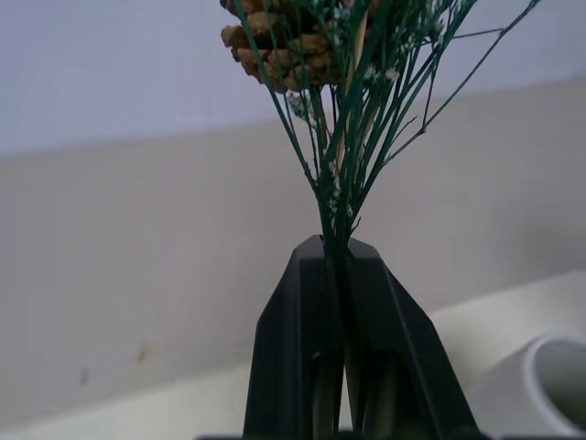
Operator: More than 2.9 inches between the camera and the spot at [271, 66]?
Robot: Yes
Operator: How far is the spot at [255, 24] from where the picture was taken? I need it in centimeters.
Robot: Roughly 8.8 centimeters from the viewpoint.
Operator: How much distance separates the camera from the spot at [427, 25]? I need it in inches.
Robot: Roughly 3.1 inches from the viewpoint.
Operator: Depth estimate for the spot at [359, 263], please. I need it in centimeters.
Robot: It's roughly 7.8 centimeters from the lens.
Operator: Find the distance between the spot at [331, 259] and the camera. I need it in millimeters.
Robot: It's 81 millimeters away.
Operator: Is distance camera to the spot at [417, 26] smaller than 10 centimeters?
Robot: Yes
